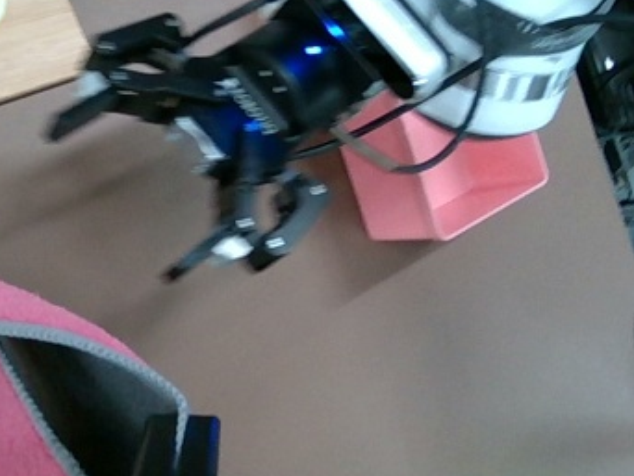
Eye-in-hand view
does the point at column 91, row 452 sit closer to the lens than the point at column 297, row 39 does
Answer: Yes.
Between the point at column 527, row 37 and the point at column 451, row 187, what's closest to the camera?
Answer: The point at column 527, row 37 sits closer.
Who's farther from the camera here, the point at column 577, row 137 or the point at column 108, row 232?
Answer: The more distant is the point at column 577, row 137.
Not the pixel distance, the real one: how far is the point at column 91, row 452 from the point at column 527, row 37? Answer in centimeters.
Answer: It comes to 35.2 cm.
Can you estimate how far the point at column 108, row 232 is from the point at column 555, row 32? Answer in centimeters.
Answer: About 38.6 cm, straight-line.
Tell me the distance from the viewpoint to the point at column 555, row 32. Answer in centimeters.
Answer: Close to 43.4 cm.
